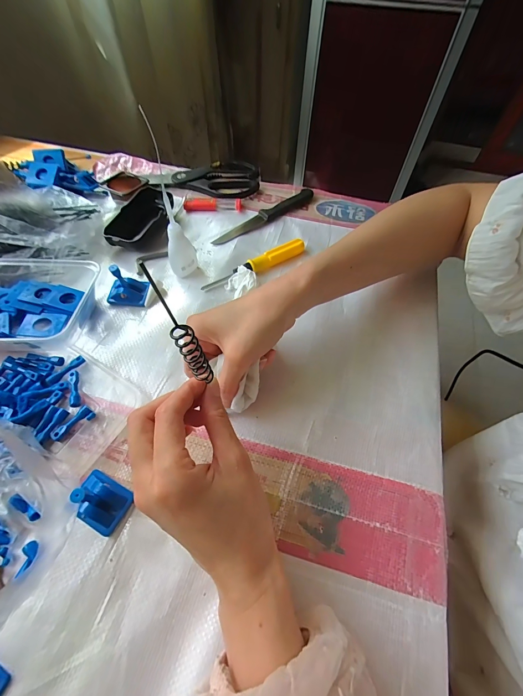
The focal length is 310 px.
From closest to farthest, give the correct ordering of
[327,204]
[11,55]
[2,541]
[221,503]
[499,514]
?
[221,503] → [2,541] → [499,514] → [327,204] → [11,55]

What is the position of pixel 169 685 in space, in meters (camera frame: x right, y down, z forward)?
(-0.058, 0.213, 0.195)

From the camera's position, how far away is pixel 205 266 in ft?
1.305

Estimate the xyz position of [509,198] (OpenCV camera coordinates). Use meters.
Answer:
(0.211, -0.127, 0.264)

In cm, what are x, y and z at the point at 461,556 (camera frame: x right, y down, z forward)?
(21.1, 22.1, 32.8)

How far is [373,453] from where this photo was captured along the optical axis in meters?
0.272

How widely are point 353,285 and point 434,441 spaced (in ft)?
0.537

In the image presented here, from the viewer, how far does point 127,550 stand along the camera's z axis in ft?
0.777

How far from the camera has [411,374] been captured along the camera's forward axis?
1.037 feet

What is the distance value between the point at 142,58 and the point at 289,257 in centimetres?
103.9

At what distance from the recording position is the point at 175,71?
112.4 centimetres

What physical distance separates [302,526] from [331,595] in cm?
4.7

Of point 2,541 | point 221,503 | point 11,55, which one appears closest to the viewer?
point 221,503

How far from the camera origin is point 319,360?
12.77 inches

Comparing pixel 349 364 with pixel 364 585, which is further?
pixel 349 364

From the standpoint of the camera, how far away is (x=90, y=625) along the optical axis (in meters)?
0.213

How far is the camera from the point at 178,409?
7.71 inches

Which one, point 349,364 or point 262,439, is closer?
point 262,439

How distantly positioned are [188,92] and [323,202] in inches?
43.81

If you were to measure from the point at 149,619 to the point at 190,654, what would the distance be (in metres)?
0.035

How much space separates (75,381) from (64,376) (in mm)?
14

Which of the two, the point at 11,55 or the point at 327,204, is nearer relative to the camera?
the point at 327,204

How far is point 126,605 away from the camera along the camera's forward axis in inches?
8.61
